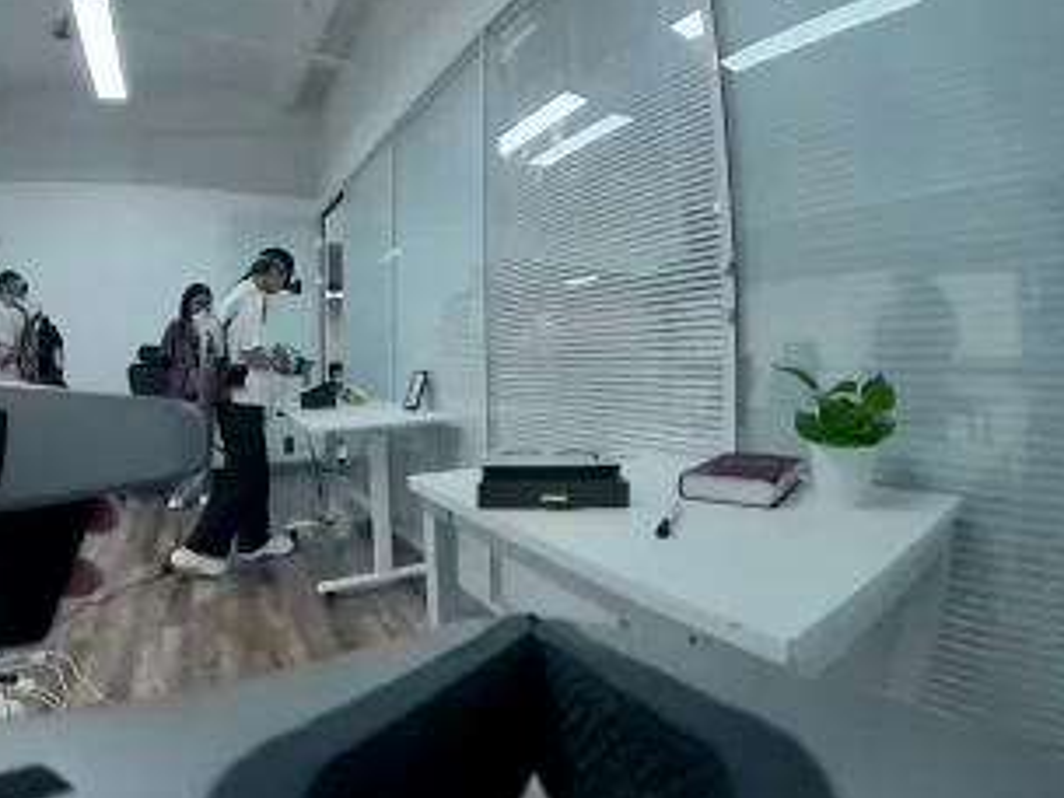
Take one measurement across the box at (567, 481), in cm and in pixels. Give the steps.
Actual size ≈ 22.7 cm
Edge pixels: (481, 481), (624, 481)
Size in the image = 624 - 481 = 143 px
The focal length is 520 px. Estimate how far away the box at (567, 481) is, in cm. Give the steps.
Distance = focal length * actual size / size in the image = 520 * 22.7 / 143 = 82.5 cm
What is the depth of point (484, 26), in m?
1.984
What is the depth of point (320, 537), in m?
2.812
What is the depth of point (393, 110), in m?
2.867
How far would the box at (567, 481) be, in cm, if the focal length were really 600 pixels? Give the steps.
Distance = focal length * actual size / size in the image = 600 * 22.7 / 143 = 95.2 cm
